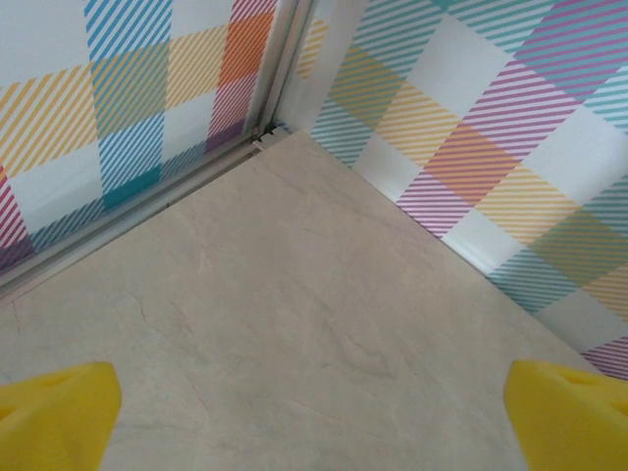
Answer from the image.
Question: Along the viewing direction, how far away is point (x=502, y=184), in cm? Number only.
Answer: 49.3

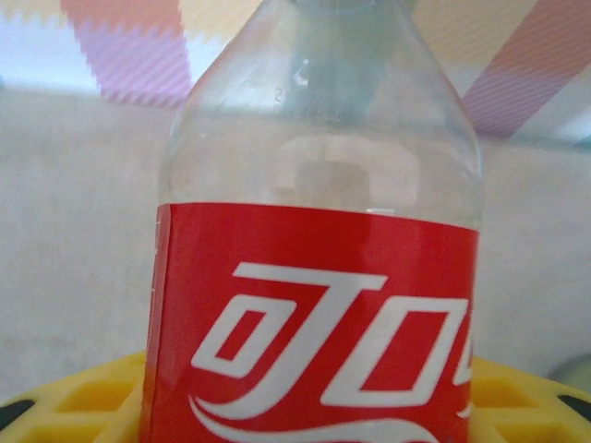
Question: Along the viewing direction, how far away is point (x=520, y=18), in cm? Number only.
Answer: 27.7

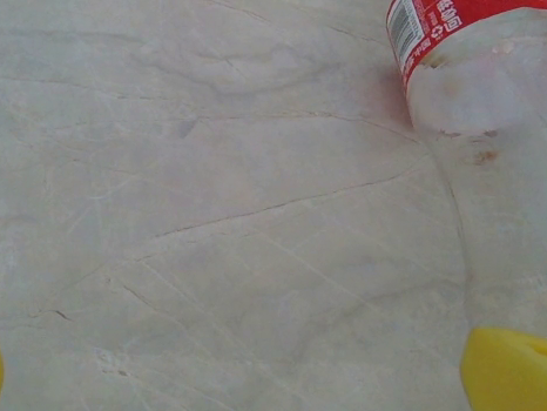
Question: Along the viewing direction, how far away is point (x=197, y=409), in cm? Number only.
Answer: 13.4

